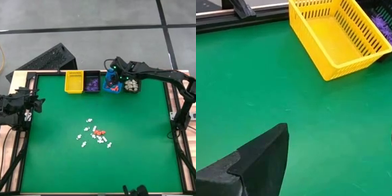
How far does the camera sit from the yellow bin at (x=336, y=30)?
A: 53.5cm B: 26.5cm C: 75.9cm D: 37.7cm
D

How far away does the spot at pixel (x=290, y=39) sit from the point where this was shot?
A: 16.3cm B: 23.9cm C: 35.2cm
C

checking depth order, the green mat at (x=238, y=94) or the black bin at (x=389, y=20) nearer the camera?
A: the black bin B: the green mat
B

